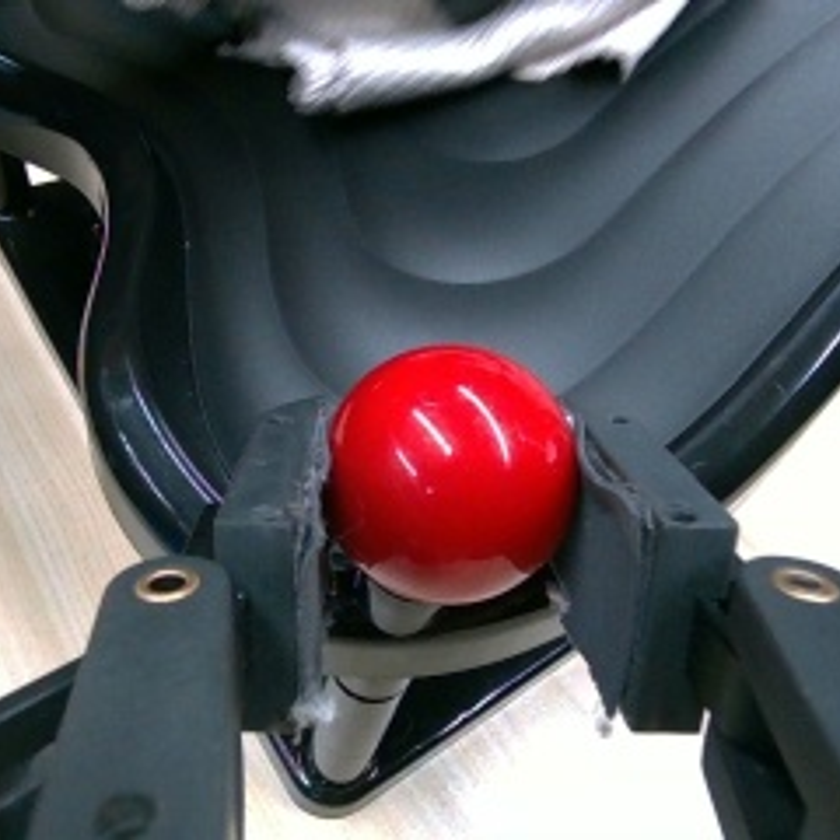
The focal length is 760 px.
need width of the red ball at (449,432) 2.9 cm
